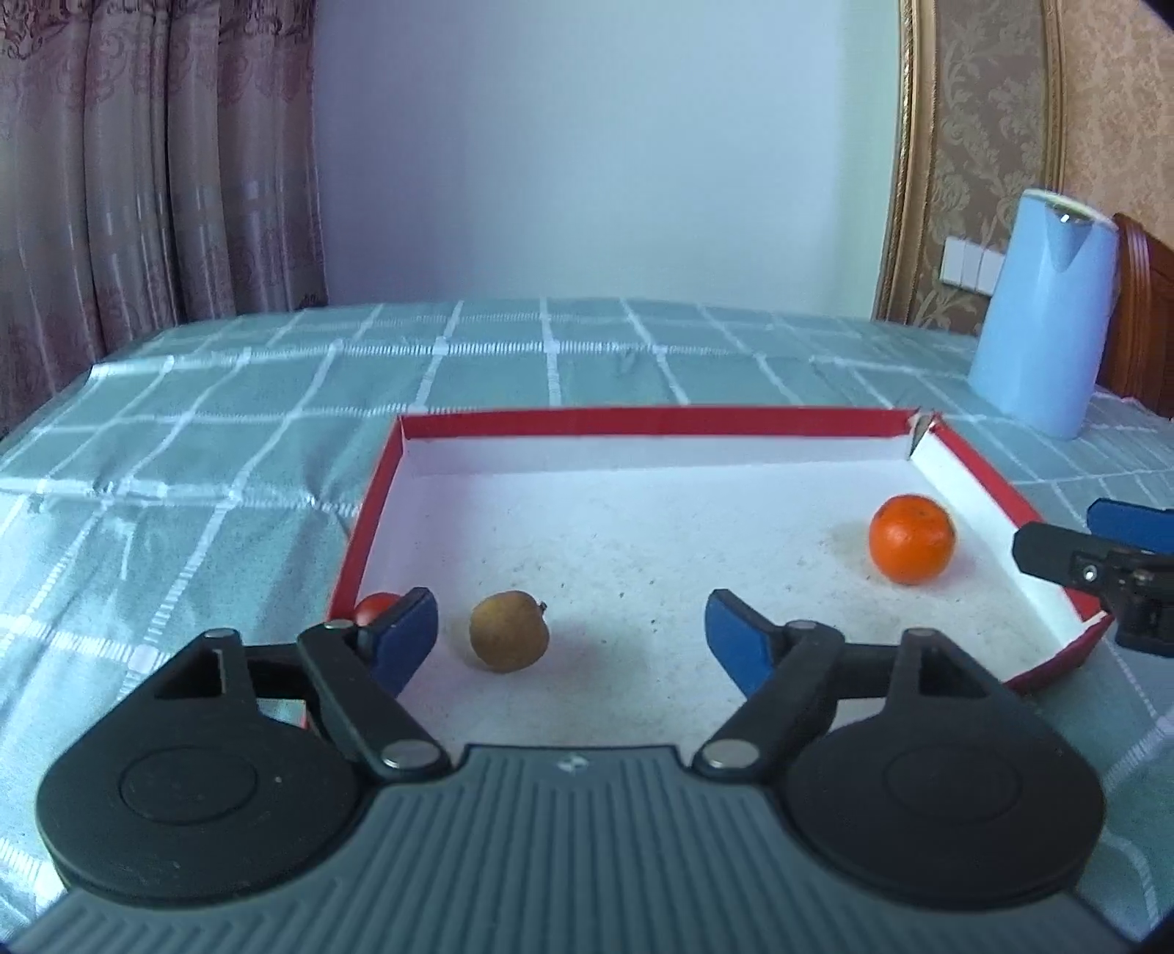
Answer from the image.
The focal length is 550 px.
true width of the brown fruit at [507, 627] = 2.6 cm
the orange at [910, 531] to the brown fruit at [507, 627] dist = 17.6 cm
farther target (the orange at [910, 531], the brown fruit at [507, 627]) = the orange
